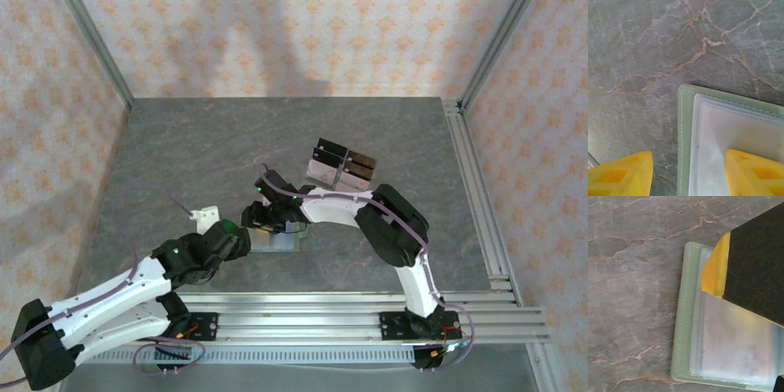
Estimate the camera's range to the holder at (687,332). Measure in centimeters. Round it. Digits only. 19
What distance is point (684,211) from the camera at? Measure in centimeters. Round it. Digits only. 22
I need to know: is point (607,318) over 9 centimeters from the camera? Yes.
